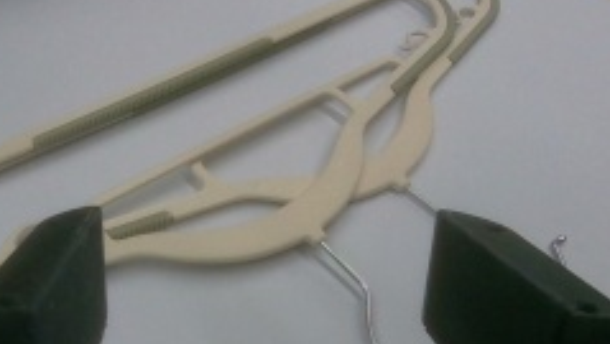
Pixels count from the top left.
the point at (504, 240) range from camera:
9.4 centimeters
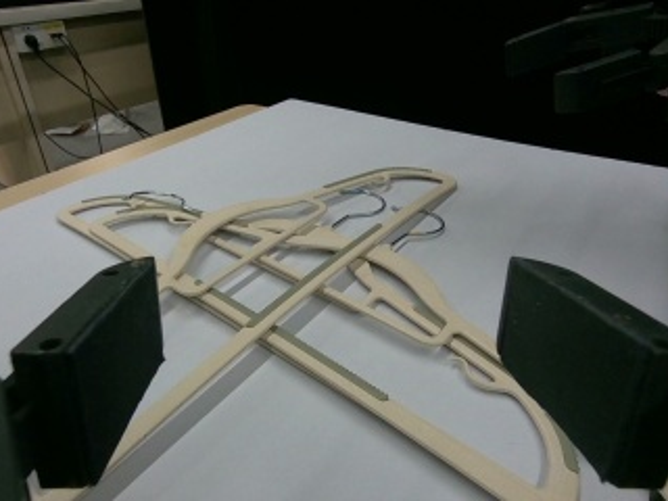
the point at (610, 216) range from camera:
41.5 centimeters
